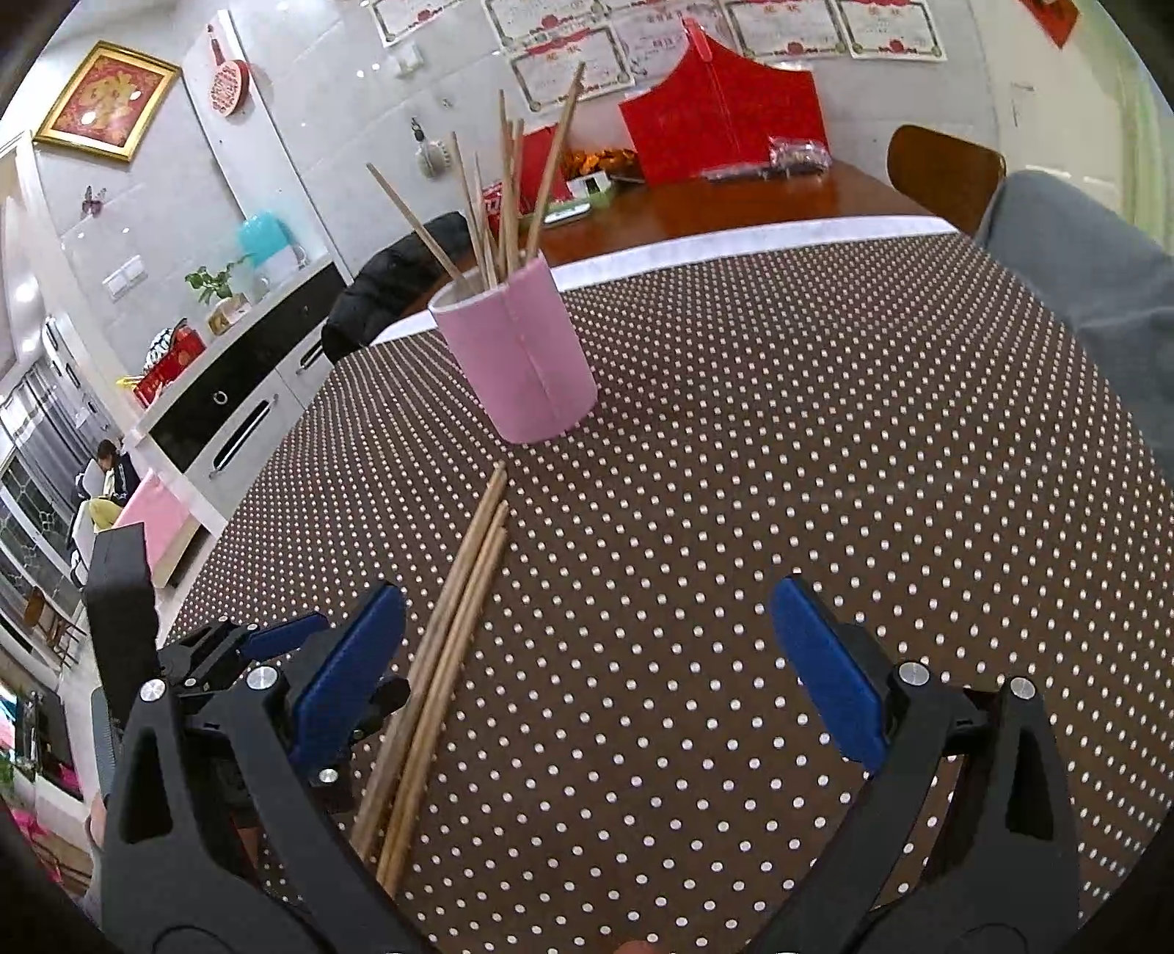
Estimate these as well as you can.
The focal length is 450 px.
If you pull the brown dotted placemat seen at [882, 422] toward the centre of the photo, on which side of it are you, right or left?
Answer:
Left
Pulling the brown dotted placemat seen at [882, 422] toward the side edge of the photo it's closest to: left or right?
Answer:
Right
